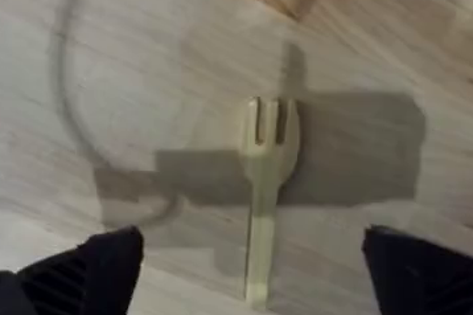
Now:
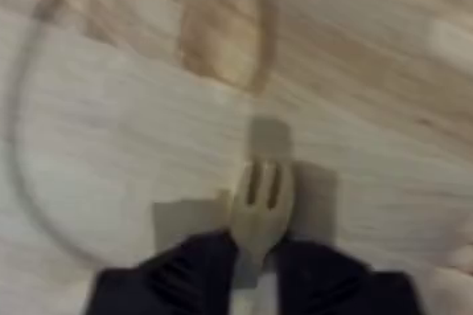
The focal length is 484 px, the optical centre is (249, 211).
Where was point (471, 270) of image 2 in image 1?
out of view
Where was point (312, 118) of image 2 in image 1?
[366, 62]
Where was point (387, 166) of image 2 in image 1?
[429, 119]
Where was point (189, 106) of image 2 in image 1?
[251, 33]
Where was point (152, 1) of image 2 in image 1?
out of view
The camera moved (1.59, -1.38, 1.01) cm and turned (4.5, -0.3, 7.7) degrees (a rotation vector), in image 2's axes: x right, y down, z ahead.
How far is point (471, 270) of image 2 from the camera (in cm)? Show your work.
Match in image 1: out of view, so can't triangulate
Depth ~ 22.1 cm
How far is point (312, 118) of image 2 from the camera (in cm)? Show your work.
Match in image 1: (366, 62)
Lens distortion: small
With the camera's turn undone = (366, 62) rotated by (-4.5, 0.3, -7.7) degrees = (348, 88)
Shift in x = 348 - 312 = 36 px
Pixels from centre = 348 - 249 = 99 px
Depth = (focal length * move right - pixels from centre * move ahead) / shift = (484 * 1.59 - 99 * 1.01) / 36 = (769.56 - 99.99) / 36 = 669.57 / 36 = 18.6 cm
